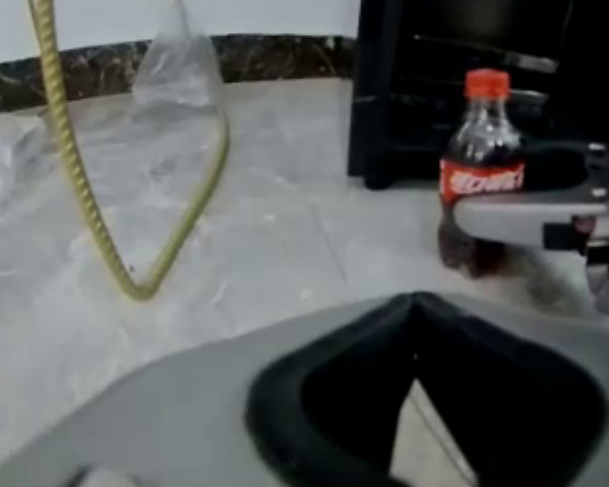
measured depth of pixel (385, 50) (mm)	198
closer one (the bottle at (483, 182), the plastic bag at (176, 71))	bottle
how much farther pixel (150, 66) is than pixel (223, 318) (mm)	157
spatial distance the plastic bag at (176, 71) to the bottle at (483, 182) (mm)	462
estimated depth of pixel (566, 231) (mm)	123
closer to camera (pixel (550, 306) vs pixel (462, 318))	pixel (462, 318)
